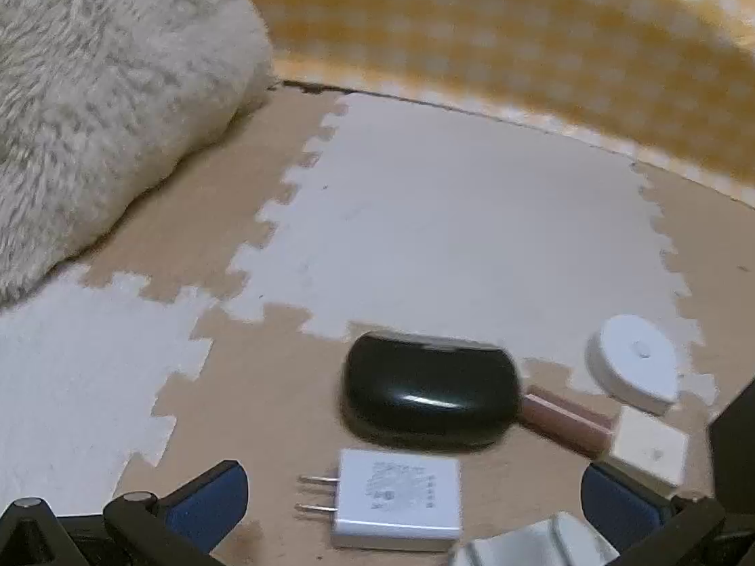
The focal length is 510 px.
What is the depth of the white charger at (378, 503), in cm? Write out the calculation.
Real size ≈ 3.7 cm
Opposite edges: (376, 548), (382, 450)
Size in the image = √((382 − 376)² + (548 − 450)²) = 98 px
Depth = focal length × real size / size in the image = 510 × 3.7 / 98 = 19.3 cm
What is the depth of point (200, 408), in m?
0.214
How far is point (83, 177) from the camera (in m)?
0.227
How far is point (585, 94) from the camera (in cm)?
40.7
